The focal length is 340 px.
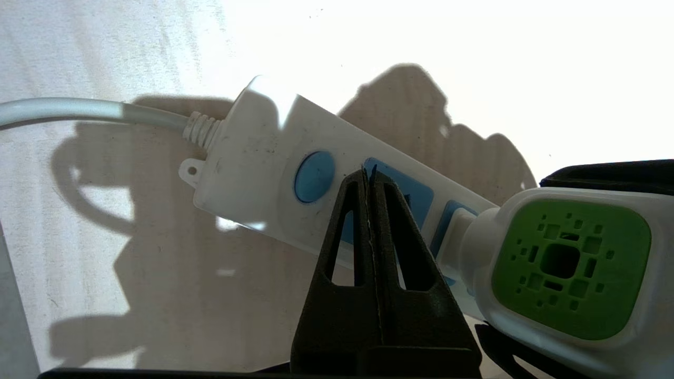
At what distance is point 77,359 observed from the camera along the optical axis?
0.144m

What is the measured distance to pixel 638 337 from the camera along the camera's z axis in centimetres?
8.8

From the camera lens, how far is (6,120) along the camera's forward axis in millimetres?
125

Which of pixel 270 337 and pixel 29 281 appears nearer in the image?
pixel 29 281

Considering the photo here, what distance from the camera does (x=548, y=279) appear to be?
0.353 ft

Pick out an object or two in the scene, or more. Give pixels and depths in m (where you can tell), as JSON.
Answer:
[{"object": "white power strip", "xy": [253, 157], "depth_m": 0.136}, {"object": "cord", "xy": [78, 110]}]

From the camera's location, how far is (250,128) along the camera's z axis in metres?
0.134

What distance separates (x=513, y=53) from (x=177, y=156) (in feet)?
0.633

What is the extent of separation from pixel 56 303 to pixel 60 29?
0.107 meters

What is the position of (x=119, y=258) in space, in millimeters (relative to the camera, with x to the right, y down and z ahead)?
(-93, 27, 144)

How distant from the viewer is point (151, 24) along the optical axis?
13.6 cm

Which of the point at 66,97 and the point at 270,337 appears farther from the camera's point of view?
the point at 270,337

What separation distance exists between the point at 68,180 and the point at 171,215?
0.130ft

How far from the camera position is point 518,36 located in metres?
0.202

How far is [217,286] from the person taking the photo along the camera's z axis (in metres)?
0.159

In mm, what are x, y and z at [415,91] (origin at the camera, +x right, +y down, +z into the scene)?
(40, -55, 183)

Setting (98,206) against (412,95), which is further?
(412,95)

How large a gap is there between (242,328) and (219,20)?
0.141m
